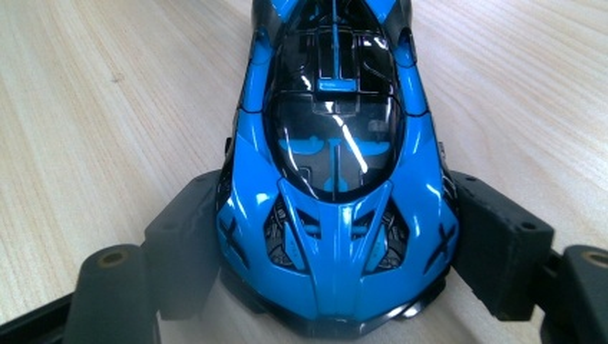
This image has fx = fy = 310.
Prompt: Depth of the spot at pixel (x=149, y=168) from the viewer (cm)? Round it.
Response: around 12 centimeters

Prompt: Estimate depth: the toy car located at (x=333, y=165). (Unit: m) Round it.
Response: around 0.08 meters

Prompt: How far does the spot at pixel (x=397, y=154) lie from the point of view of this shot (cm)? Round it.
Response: around 8 centimeters

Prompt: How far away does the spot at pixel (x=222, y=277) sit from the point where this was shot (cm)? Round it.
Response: around 9 centimeters

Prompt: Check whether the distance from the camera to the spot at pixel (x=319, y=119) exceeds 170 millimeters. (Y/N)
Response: N

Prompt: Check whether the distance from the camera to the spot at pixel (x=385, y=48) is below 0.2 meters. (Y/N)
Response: Y

